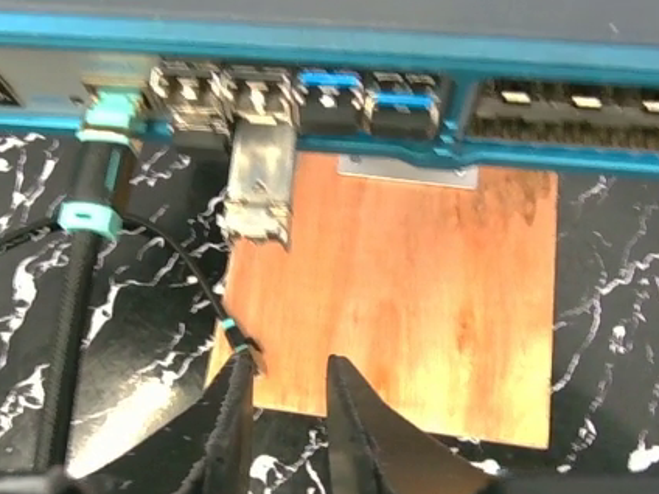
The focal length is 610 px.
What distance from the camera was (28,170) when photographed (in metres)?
0.456

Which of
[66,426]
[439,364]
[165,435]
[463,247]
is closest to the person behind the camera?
[165,435]

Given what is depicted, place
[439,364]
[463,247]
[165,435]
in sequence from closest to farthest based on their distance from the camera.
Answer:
1. [165,435]
2. [439,364]
3. [463,247]

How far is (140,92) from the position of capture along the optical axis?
14.0cm

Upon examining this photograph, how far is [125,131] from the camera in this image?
136 millimetres

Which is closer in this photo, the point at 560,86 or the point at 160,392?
the point at 560,86

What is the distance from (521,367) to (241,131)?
32.0cm

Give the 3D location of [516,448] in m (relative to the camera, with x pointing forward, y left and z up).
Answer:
(0.393, -0.122, -0.131)

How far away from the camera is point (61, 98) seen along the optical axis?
14.6 centimetres

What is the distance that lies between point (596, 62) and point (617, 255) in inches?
14.37

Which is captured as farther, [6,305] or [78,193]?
[6,305]

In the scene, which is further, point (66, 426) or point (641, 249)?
point (641, 249)

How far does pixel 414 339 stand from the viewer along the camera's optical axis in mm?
404

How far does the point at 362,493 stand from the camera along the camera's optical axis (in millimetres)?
83

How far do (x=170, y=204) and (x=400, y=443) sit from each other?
15.21 inches

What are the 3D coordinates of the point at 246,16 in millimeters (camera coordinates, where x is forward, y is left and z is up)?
(118, 16, 44)

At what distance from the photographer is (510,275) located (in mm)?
421

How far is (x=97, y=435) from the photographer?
0.390 m

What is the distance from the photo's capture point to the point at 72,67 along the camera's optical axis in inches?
5.20

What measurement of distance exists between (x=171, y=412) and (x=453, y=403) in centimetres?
18.6

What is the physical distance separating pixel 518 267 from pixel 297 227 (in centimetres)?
15.4

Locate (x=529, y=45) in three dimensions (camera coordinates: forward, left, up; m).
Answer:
(0.115, -0.036, 0.036)

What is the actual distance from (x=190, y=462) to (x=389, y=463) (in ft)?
0.089
